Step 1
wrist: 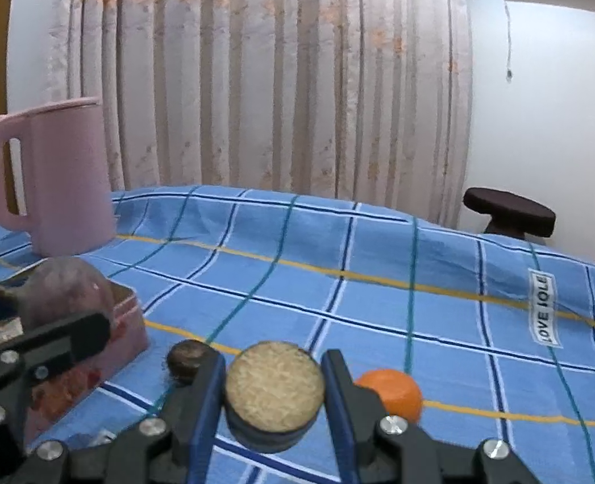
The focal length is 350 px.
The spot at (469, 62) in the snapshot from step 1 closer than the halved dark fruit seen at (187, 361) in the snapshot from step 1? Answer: no
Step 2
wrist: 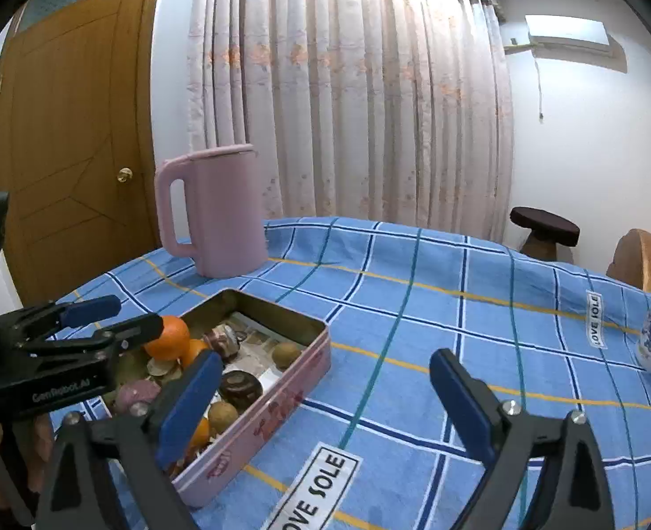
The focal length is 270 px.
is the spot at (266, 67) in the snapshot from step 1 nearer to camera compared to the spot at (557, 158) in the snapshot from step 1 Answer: yes
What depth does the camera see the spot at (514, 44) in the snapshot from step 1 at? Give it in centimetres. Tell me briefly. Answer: Looks like 181.4 centimetres.
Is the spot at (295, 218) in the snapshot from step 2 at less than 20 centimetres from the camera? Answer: no
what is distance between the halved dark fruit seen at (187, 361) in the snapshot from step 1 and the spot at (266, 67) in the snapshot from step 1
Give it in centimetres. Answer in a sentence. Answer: I get 124.1 centimetres.
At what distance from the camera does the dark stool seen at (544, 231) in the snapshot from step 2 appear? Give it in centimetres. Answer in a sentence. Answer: That's 148.3 centimetres.
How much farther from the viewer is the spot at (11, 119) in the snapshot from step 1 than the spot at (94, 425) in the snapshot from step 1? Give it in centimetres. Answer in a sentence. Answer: The spot at (11, 119) in the snapshot from step 1 is 14.4 centimetres farther back.
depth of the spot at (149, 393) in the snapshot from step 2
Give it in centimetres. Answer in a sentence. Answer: I'd estimate 16.4 centimetres.
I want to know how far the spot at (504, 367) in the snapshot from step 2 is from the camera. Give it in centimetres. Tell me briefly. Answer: Close to 22.6 centimetres.
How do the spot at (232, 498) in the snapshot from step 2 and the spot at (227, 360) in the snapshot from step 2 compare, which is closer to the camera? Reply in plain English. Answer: Should be the spot at (232, 498) in the snapshot from step 2.
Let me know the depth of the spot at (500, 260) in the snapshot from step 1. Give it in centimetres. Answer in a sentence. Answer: The depth is 33.5 centimetres.
